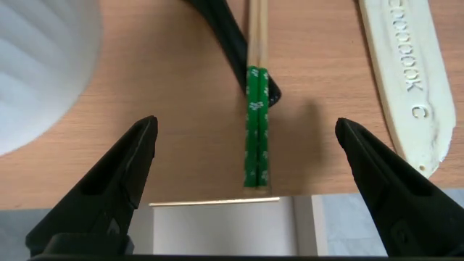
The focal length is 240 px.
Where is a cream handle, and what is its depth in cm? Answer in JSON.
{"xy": [409, 80], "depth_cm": 15.6}
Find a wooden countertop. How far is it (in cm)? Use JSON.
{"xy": [190, 159], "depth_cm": 15.4}
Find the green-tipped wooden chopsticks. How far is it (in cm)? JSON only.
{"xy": [257, 123], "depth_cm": 15.2}
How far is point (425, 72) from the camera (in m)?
0.159
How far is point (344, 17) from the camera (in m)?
0.175
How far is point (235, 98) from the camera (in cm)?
16.3
